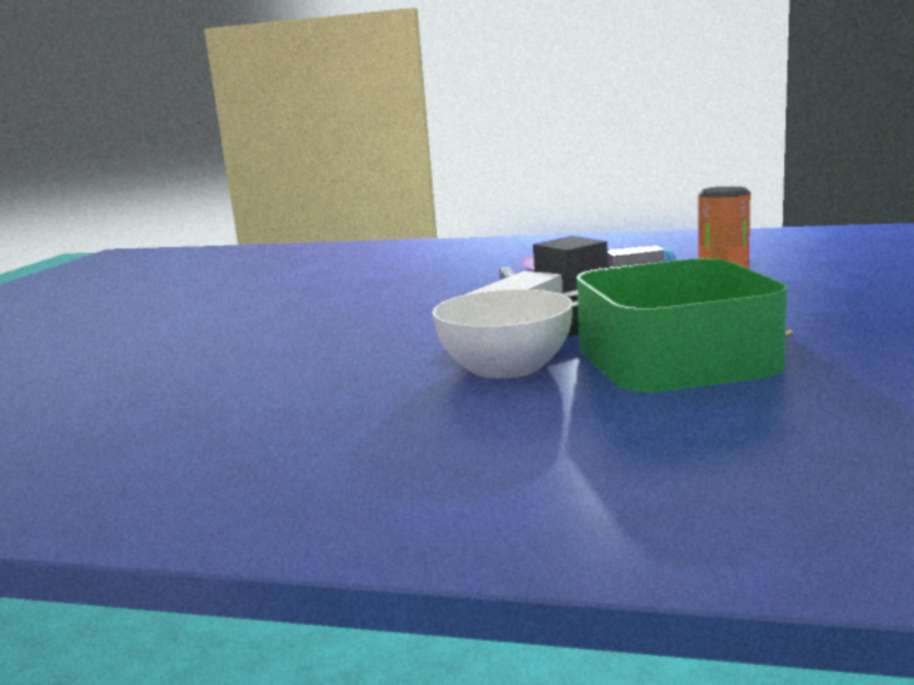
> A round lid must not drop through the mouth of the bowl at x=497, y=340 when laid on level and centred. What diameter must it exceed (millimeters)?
127
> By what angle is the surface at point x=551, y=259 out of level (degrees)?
90
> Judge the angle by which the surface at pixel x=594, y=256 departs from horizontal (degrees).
90
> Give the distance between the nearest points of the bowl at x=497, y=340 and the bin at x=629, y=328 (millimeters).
13
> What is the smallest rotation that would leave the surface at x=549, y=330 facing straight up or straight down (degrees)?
82
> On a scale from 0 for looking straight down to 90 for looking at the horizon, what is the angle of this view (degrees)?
73
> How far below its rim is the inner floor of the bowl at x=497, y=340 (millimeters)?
55
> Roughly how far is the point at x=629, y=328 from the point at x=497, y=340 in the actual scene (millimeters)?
113
